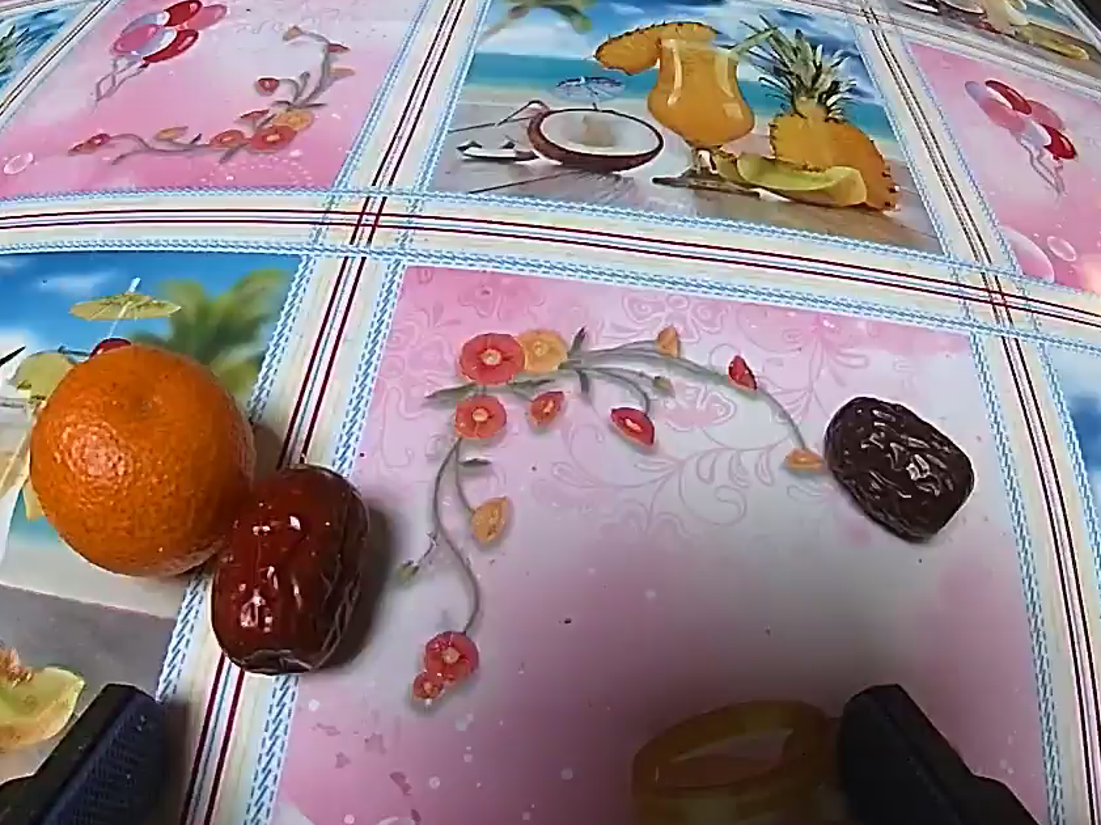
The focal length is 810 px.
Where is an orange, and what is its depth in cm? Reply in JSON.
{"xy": [138, 440], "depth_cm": 10.7}
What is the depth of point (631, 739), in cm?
11.1
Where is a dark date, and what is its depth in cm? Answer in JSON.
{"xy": [291, 570], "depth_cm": 10.7}
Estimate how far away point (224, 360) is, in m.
0.152
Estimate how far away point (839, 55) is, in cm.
22.3
